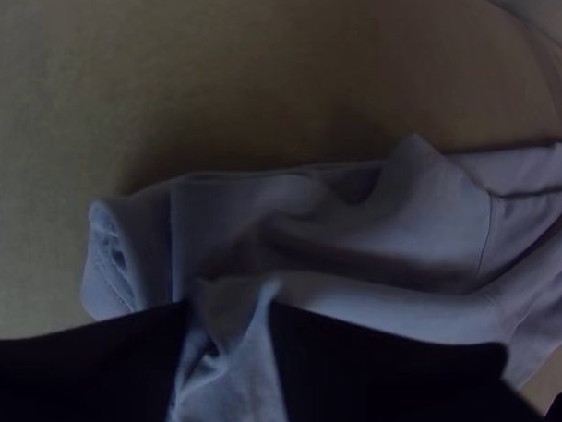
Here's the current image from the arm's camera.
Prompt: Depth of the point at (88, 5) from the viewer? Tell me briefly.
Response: Seen from the camera, the point at (88, 5) lies at a depth of 142 millimetres.

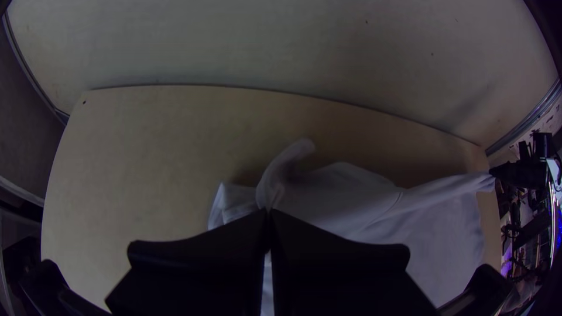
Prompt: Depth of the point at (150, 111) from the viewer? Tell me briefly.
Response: Seen from the camera, the point at (150, 111) lies at a depth of 244 millimetres.

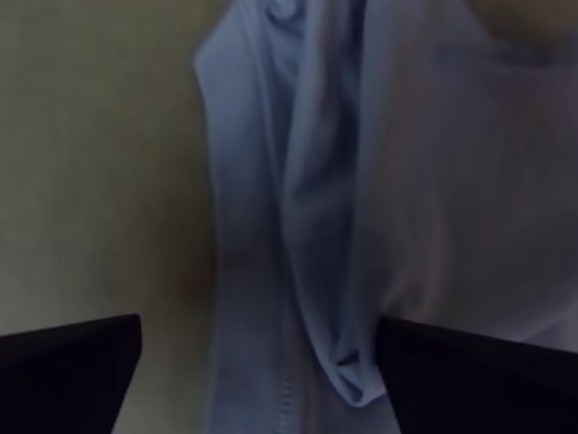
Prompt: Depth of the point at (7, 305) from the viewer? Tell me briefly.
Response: Seen from the camera, the point at (7, 305) lies at a depth of 120 millimetres.

